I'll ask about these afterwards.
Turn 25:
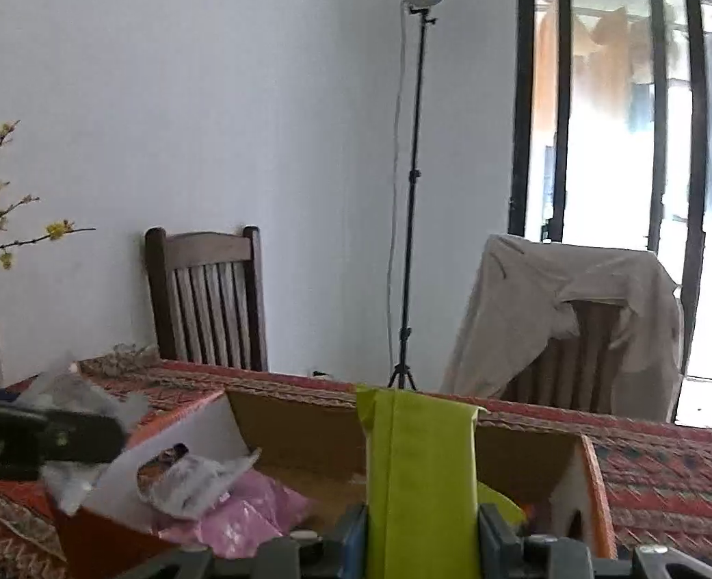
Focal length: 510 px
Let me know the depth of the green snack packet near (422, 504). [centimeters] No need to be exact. 12 cm.
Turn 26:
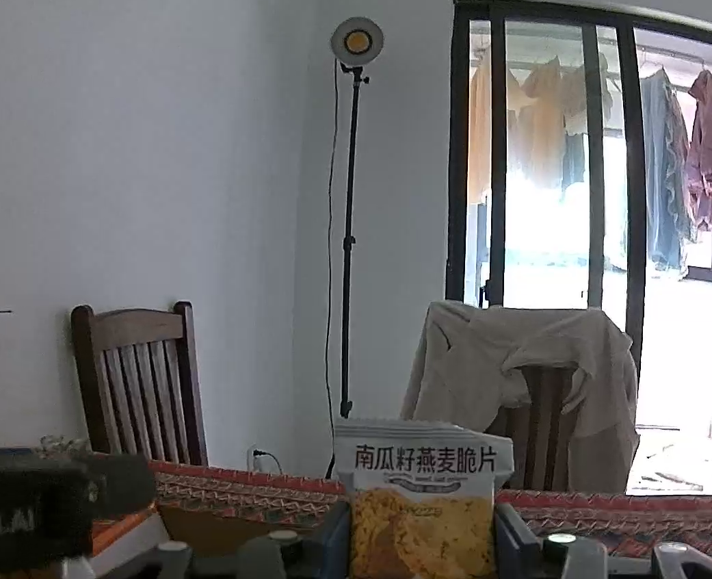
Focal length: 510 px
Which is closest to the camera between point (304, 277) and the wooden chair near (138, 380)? The wooden chair near (138, 380).
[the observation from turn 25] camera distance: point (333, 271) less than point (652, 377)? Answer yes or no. No.
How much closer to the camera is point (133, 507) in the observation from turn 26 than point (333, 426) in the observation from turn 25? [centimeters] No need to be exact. 30 cm.
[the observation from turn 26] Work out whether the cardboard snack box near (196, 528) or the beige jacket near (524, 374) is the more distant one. The beige jacket.
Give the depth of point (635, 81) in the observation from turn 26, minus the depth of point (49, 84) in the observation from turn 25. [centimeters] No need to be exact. 110 cm.
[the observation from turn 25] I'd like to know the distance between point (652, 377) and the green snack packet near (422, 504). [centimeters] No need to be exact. 107 cm.
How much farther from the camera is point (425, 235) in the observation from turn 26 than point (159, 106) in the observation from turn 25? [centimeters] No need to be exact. 93 cm.
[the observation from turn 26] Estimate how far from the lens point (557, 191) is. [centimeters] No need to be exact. 196 cm.
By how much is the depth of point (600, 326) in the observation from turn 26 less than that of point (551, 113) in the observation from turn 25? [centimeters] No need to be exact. 85 cm.
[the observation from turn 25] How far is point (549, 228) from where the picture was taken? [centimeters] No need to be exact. 187 cm.
